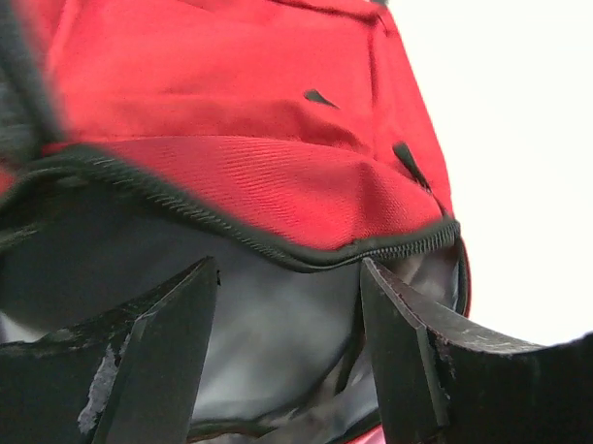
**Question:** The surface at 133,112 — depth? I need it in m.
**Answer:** About 0.260 m.

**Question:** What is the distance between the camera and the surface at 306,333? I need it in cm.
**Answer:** 26.8 cm.

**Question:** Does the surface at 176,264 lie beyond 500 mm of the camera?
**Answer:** no

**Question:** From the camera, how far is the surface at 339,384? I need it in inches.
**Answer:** Roughly 10.3 in.

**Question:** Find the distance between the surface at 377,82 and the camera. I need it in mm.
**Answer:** Approximately 338 mm.

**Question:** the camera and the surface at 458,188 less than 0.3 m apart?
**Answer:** no

